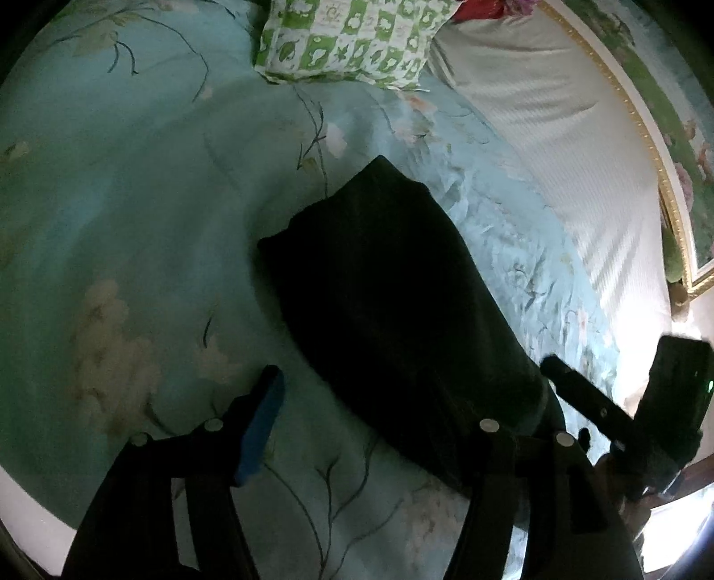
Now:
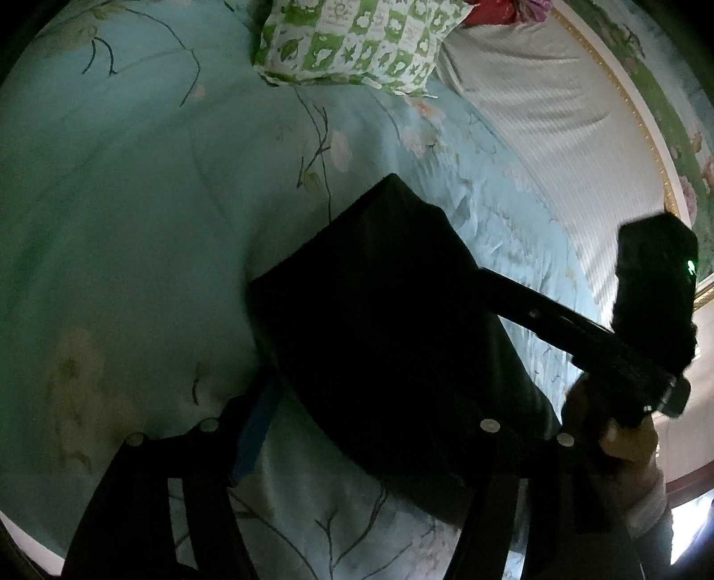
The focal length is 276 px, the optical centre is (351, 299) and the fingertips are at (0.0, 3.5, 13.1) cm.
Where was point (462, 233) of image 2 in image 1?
[452, 213]
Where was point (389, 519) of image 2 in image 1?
[383, 468]
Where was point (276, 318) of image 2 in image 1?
[279, 275]
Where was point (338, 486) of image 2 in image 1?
[337, 434]
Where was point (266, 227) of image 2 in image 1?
[270, 201]
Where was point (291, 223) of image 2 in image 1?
[292, 199]
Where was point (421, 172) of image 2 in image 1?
[412, 160]
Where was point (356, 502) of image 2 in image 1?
[354, 450]
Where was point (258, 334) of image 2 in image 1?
[264, 289]
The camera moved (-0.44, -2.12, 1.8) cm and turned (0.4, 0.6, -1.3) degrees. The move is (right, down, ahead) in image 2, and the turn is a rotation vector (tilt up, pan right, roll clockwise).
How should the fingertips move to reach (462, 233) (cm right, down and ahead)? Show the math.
Match in image 1: (452, 213)
Lens distortion: too large to triangulate
Depth ≈ 27.0 cm
Right of the camera ≈ 11.9 cm
Down from the camera ≈ -7.0 cm
Offset = (right, down, depth) - fingertips = (11.9, -7.0, 27.0) - (0.0, 3.5, 13.1) = (11.9, -10.5, 13.9) cm
Between the fingers? no
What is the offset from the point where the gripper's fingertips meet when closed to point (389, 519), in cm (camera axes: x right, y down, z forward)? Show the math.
Match in image 1: (383, 468)
Lens distortion: too large to triangulate
Depth ≈ 11.4 cm
Right of the camera ≈ 2.1 cm
Down from the camera ≈ 12.1 cm
Offset = (right, down, depth) - fingertips = (2.1, 12.1, 11.4) - (0.0, 3.5, 13.1) = (2.1, 8.6, -1.7) cm
Between the fingers? no
